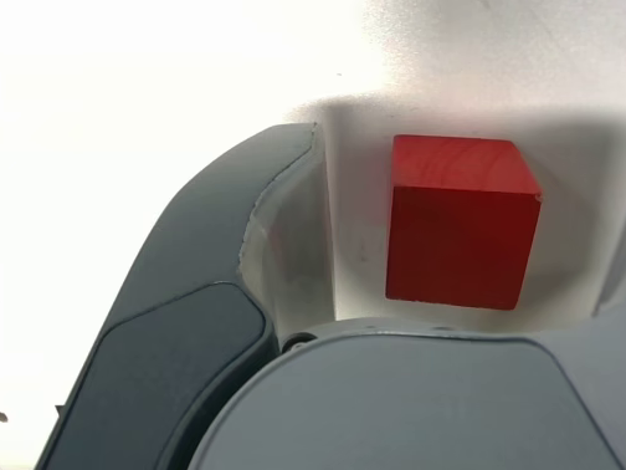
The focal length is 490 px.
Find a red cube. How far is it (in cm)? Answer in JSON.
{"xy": [466, 199], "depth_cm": 13.2}
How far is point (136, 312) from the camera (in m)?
0.074
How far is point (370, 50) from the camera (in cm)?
15.7
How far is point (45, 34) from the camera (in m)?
0.173
